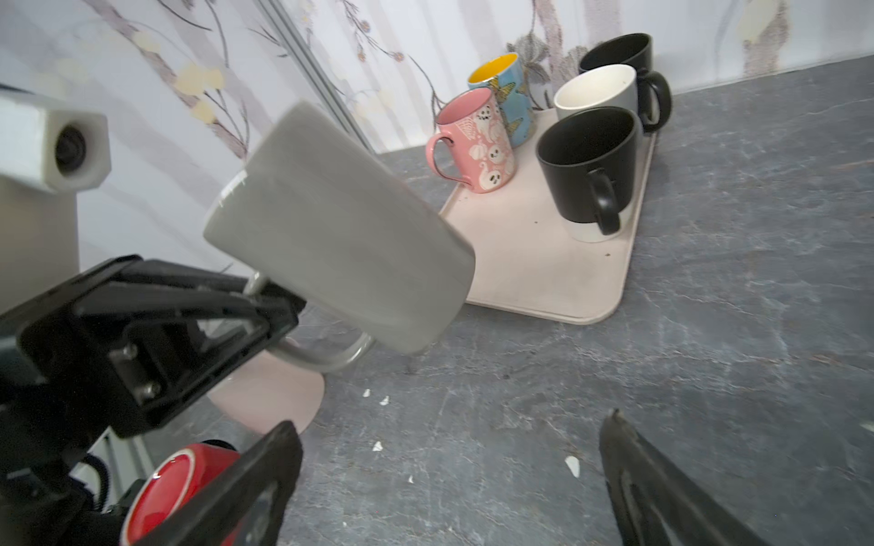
Is the claw hovering to the right of the beige tray at (544, 275)?
1. No
2. Yes
1.
Up or down in the image: which way must the pink mug move to reach the beige tray at (544, 275)?
1. up
2. down
2.
Moving the gripper left: does that take it away from the pink mug?
1. Yes
2. No
1.
